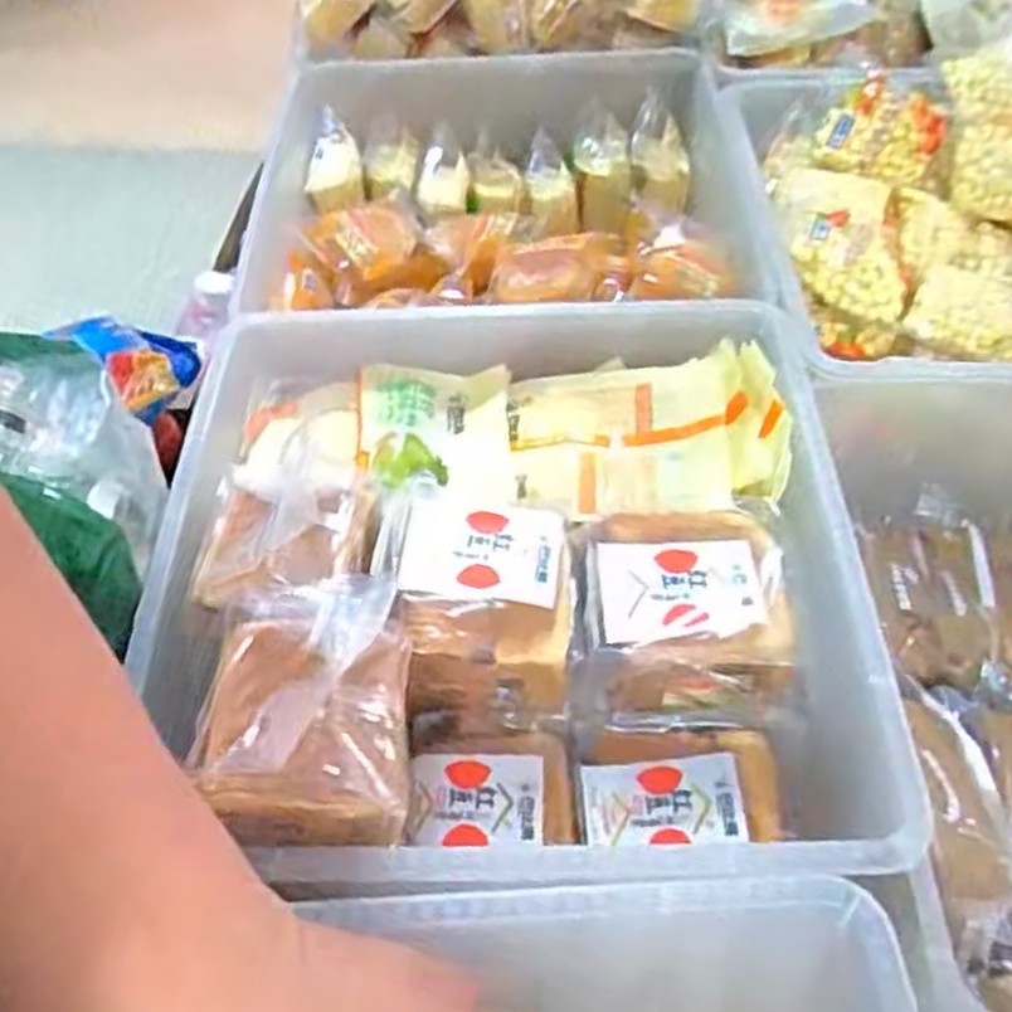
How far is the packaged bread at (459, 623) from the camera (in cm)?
45.1
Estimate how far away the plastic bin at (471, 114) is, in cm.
64.7
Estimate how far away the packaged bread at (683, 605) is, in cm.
44.2
